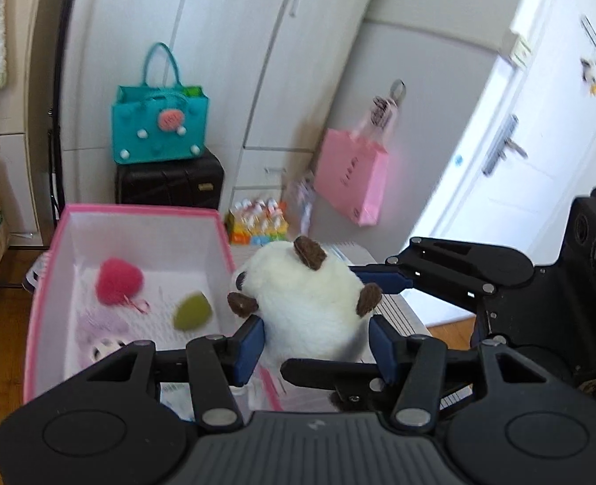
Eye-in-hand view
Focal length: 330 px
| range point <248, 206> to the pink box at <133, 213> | 43 inches. |
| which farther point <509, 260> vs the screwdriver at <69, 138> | Screwdriver not visible. |
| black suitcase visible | Yes. |
